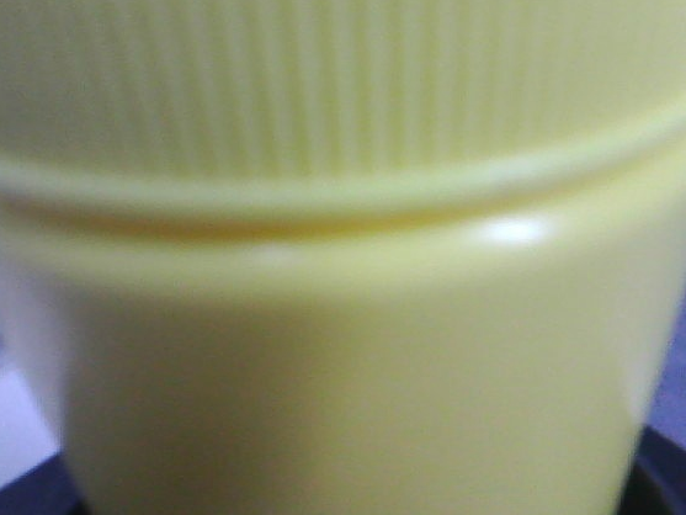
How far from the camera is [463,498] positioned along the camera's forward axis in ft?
0.207

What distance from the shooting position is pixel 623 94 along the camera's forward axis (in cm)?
7.1

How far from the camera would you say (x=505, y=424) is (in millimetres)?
63

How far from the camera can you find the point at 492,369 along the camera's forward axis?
2.45 inches

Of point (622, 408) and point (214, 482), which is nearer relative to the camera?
point (214, 482)

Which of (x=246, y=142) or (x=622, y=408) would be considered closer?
(x=246, y=142)

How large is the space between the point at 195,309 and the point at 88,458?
21mm

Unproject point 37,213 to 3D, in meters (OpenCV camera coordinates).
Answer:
(-0.029, -0.004, 0.059)

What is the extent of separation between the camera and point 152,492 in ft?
0.203

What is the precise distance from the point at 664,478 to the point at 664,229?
0.051 m

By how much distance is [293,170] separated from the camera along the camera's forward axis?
0.058 m

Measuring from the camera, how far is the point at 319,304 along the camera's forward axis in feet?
0.189

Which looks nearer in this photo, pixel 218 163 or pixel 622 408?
pixel 218 163

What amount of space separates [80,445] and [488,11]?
58mm

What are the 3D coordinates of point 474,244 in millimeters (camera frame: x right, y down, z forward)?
(14, -1, 63)

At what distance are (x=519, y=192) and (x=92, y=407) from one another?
50 millimetres

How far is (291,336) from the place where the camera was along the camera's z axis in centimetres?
5.8

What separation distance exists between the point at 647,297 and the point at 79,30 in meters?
0.100

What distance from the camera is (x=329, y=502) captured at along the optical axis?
60 mm

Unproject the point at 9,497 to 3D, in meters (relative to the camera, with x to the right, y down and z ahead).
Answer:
(-0.034, 0.024, 0.063)
